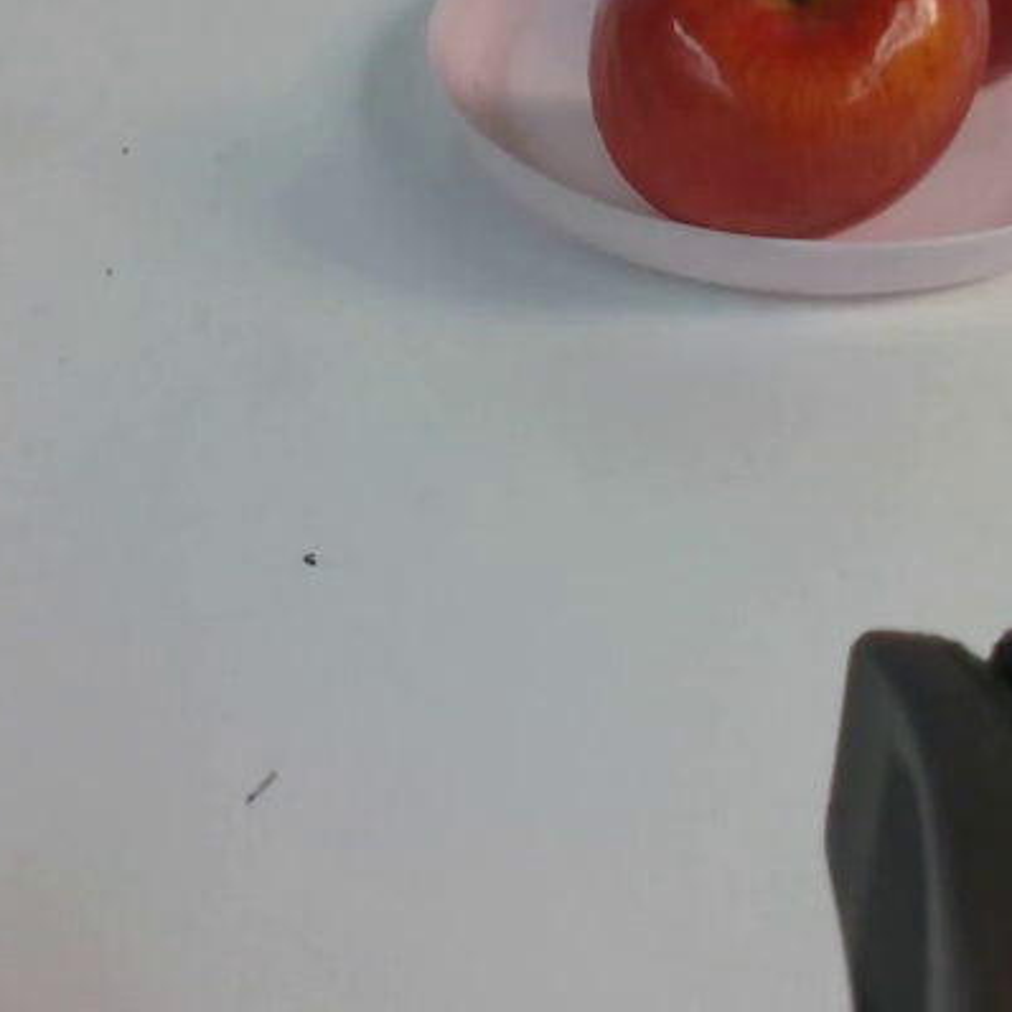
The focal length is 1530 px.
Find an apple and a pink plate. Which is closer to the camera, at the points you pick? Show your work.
Apple: at (786, 41), depth ≈ 30.3 cm
Pink plate: at (537, 47), depth ≈ 42.3 cm
Comparison: 30.3 < 42.3
Closer: apple
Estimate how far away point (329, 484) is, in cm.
31.0
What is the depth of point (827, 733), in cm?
25.7
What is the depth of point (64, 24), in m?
0.464
